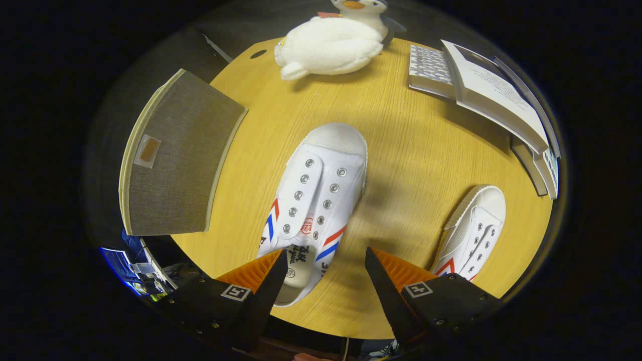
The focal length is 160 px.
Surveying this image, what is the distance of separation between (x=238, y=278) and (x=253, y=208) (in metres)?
0.149

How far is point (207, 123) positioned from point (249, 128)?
0.076 m

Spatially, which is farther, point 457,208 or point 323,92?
point 323,92

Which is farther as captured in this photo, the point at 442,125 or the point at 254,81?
the point at 254,81

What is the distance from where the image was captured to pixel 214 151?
22.2cm

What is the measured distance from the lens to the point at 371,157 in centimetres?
19.0

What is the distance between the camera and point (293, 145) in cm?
21.4

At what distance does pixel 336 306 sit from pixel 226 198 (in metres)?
0.259

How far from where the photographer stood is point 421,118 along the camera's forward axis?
0.585 feet

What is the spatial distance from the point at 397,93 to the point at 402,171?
13.9 centimetres

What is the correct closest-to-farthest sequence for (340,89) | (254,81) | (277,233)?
(277,233) → (340,89) → (254,81)

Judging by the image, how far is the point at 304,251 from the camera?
14.3 cm

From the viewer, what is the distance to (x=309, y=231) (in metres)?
0.146

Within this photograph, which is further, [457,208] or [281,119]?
[281,119]

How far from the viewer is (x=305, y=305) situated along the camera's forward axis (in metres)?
0.190

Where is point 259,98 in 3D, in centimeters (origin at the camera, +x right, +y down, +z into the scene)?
(-12.5, -18.8, 24.2)

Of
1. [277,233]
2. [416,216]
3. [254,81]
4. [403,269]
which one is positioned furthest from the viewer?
[254,81]

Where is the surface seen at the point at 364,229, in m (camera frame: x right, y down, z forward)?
(0.044, 0.058, 0.184)

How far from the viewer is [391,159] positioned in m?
0.184

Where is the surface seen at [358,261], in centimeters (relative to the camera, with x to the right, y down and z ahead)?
(3.9, 10.6, 18.2)

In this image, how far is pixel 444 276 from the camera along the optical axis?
6.8 cm

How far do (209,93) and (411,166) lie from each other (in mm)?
304

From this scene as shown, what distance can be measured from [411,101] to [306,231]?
23.7 centimetres
